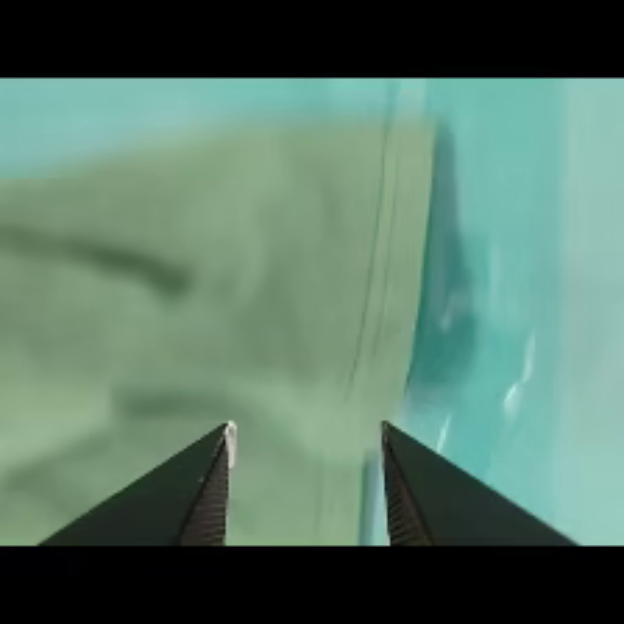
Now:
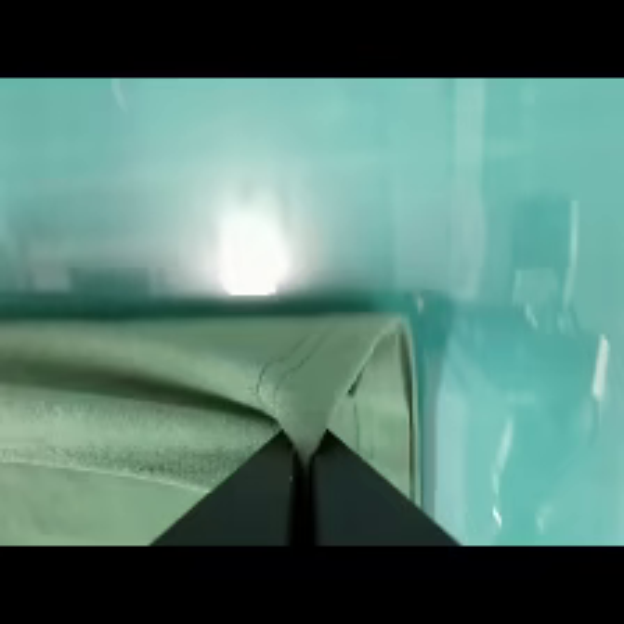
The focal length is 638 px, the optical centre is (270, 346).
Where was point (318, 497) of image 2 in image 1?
on the gripper
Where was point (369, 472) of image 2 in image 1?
on the gripper
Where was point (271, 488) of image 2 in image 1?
on the gripper
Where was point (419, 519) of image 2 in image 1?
on the gripper
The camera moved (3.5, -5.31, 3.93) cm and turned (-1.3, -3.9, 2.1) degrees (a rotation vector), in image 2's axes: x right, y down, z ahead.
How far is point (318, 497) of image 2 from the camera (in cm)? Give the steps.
Match in image 1: it moves with the camera, so can't triangulate
Depth by eye ≈ 12.3 cm
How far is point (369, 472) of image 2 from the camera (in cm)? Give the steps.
Match in image 1: it moves with the camera, so can't triangulate
Depth by eye ≈ 13.3 cm
